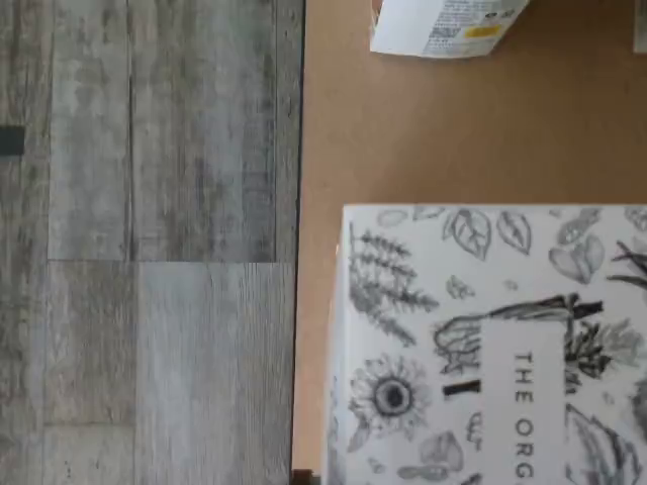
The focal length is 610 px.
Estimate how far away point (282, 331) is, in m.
0.367
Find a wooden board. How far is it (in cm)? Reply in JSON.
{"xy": [93, 297], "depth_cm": 36.5}
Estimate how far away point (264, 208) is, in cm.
36.9
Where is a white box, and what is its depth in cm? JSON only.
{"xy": [443, 29], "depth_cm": 25.7}
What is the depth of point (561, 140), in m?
0.296
